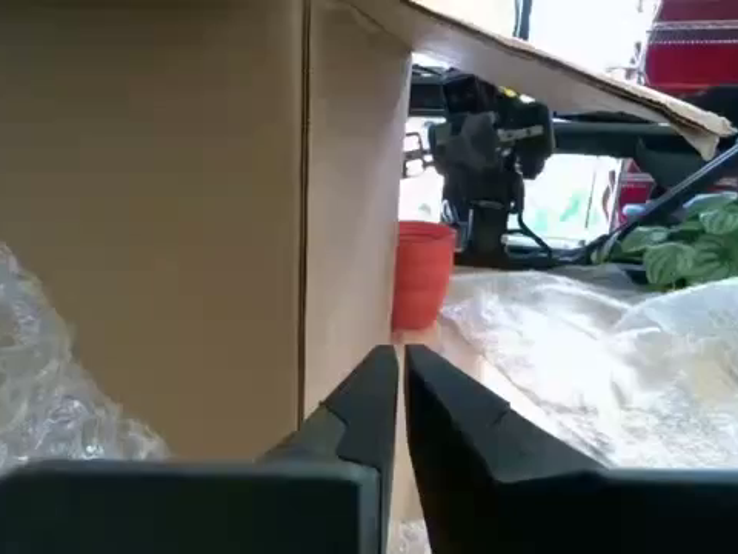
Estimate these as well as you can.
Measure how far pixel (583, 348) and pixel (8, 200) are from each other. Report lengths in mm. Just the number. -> 444
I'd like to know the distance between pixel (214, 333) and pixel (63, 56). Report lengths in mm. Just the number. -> 97
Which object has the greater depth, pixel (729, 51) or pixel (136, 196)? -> pixel (729, 51)
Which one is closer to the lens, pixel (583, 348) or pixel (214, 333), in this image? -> pixel (214, 333)
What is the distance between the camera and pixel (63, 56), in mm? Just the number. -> 142
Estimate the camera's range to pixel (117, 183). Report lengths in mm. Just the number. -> 156
